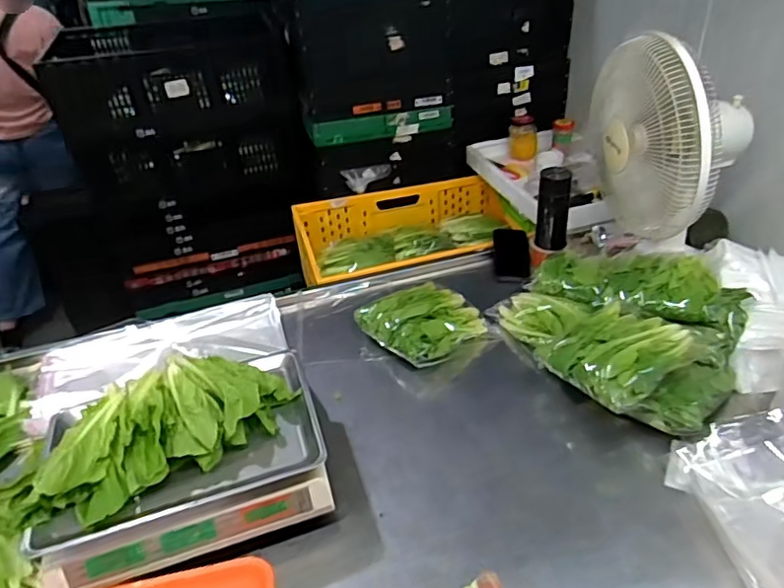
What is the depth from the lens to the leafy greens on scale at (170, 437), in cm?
75.8
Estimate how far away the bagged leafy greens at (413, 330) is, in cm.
109.6
